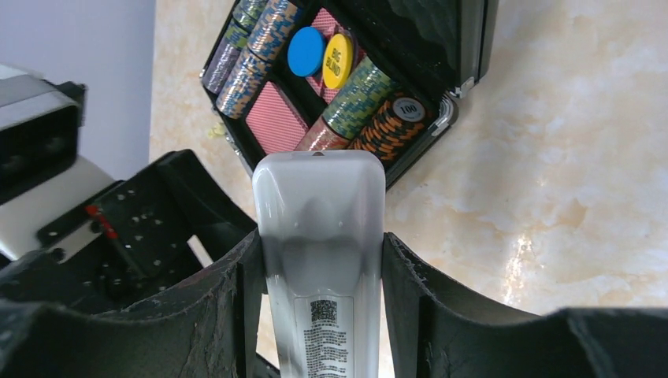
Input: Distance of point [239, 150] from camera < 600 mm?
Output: Yes
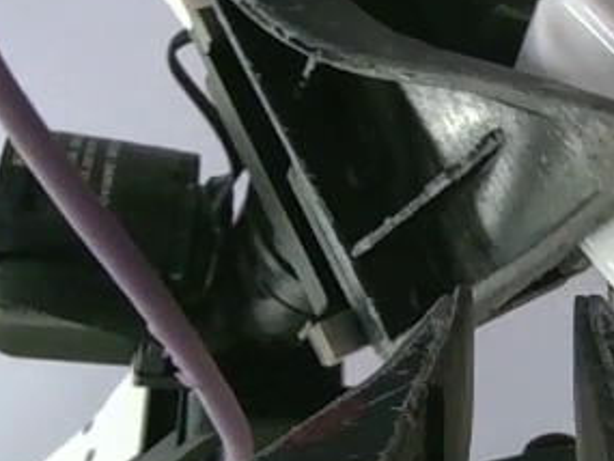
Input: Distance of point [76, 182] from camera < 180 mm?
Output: No
